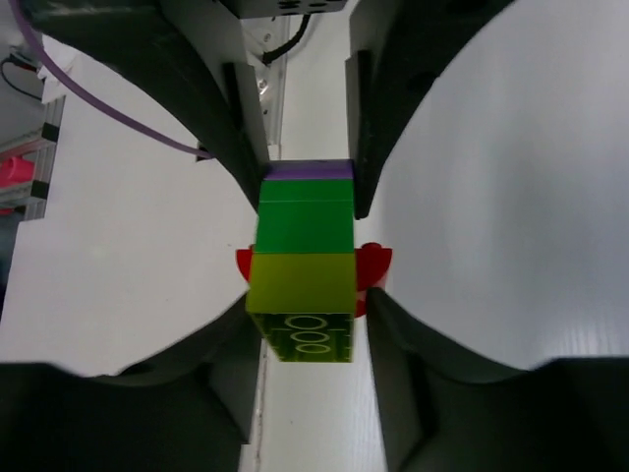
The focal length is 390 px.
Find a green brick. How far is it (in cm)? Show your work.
Location: (291, 226)
Edges: (257, 227), (353, 227)
Apparent size = 353 - 257 = 96 px
Actual size ≈ 3.1 cm
Distance = focal length · actual size / apparent size = 390 · 3.1 / 96 = 12.6 cm
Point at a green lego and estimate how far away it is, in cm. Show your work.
Location: (289, 284)
Edges: (249, 284), (355, 282)
Apparent size = √((355 - 249)² + (284 - 282)²) = 106 px
Actual size ≈ 3.2 cm
Distance = focal length · actual size / apparent size = 390 · 3.2 / 106 = 11.8 cm
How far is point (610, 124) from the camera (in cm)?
27.0
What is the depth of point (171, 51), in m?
0.076
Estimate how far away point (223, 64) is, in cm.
9.8
